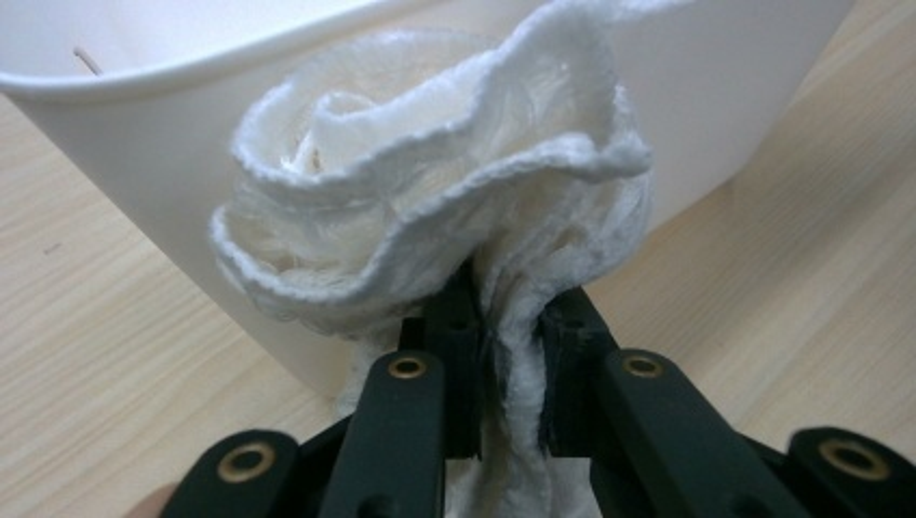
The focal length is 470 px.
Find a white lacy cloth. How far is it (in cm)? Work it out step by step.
Location: (443, 147)
Endpoints: (219, 260), (623, 260)
Size in the image = 623 - 219 = 404 px
Actual size ~ 7.6 cm
Depth = focal length * actual size / size in the image = 470 * 7.6 / 404 = 8.8 cm
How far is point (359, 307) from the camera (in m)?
0.089
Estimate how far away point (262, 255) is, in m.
0.089
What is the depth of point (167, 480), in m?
0.181
